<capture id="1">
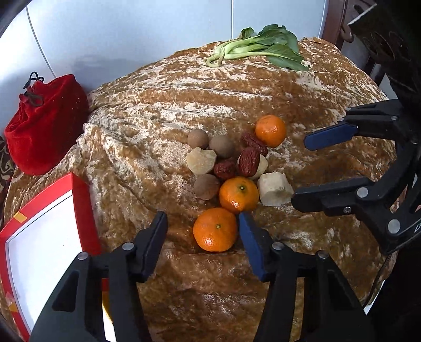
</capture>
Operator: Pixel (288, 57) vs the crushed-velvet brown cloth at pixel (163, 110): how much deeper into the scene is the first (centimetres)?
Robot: 3.4
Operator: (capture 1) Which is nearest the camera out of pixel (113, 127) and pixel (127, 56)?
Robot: pixel (113, 127)
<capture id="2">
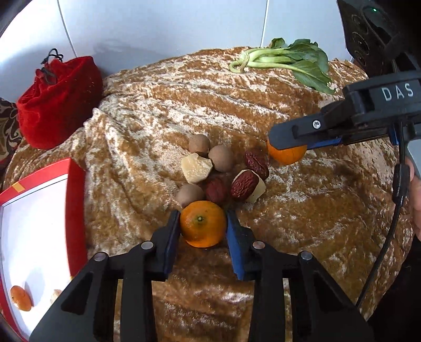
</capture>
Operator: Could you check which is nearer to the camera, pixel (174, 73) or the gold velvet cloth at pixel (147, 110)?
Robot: gold velvet cloth at pixel (147, 110)
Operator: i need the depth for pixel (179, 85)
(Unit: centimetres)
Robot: 18.5
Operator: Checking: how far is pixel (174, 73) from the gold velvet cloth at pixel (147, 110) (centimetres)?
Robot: 9.2
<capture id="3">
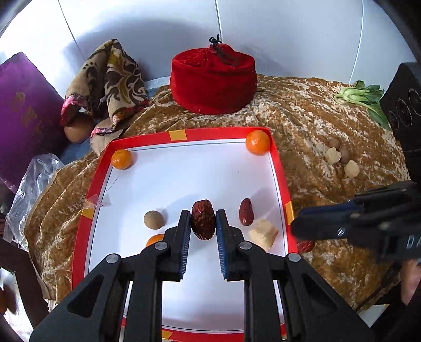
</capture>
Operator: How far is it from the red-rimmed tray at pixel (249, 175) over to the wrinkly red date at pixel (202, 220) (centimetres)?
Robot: 11.7
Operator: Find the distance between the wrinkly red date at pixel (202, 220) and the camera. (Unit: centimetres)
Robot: 10.8
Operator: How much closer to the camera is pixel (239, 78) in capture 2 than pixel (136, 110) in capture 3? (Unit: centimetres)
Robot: 7.6
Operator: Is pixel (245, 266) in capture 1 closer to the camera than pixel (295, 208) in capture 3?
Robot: Yep.
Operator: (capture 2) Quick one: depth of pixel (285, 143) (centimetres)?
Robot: 10.2
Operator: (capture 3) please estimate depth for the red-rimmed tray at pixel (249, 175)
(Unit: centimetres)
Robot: 20.4
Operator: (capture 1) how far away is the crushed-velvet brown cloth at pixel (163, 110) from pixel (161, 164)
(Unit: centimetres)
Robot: 7.3
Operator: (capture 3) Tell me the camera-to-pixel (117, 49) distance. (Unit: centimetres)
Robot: 22.7
